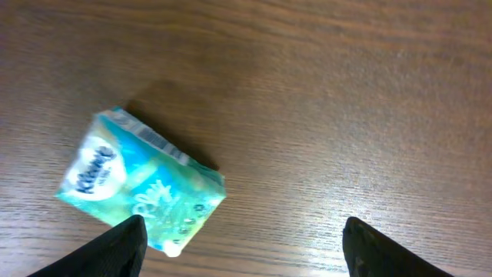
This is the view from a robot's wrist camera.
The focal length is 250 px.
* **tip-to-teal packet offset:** left: 2.1in / up: 0.2in / forward: 1.1in
